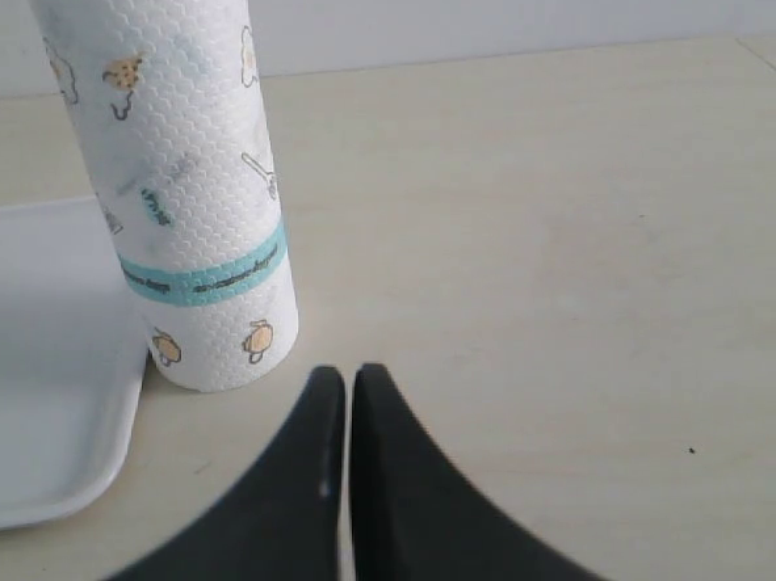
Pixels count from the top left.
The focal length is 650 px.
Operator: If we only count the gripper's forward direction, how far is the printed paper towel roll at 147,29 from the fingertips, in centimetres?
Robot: Close to 14.1 centimetres.
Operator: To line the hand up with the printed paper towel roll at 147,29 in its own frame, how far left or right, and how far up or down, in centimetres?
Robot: Move the gripper 7.1 centimetres to the left and 6.1 centimetres up.
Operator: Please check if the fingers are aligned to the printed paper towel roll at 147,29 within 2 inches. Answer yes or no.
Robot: No
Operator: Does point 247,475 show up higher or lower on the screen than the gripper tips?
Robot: In the photo, point 247,475 appears lower than the gripper tips.
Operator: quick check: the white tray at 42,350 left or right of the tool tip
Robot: That's left.
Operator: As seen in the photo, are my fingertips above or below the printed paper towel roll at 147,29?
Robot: The fingertips appear below the printed paper towel roll at 147,29 in the photo.
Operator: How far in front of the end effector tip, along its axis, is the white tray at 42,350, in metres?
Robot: About 0.230 metres along the axis.
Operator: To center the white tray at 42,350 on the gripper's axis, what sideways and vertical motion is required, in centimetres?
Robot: To line the gripper up with the white tray at 42,350 in its own frame, it should move 17.6 centimetres to the left and 12.0 centimetres down.
